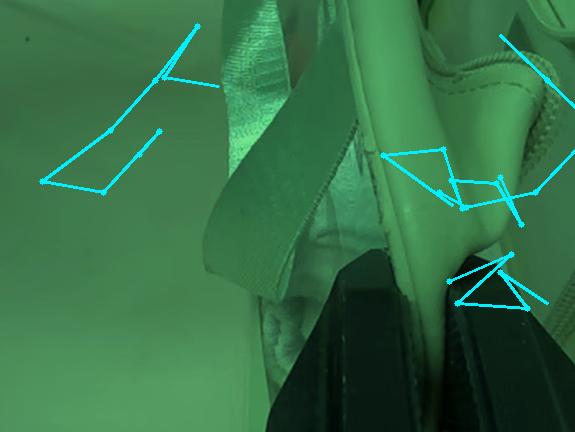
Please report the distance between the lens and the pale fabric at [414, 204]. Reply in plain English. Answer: The pale fabric at [414, 204] sits about 8.1cm away.
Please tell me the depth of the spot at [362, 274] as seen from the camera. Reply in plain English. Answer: Looks like 7.9cm.
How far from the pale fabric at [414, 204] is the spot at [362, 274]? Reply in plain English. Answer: Around 1.1cm, point to point.
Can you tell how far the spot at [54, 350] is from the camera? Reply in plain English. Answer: Close to 22.8cm.
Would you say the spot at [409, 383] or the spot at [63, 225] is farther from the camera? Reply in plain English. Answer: The spot at [63, 225] is further away.
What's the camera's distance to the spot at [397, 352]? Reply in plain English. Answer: I'd estimate 6.7cm.
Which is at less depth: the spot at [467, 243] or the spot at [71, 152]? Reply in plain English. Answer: Closer: the spot at [467, 243]
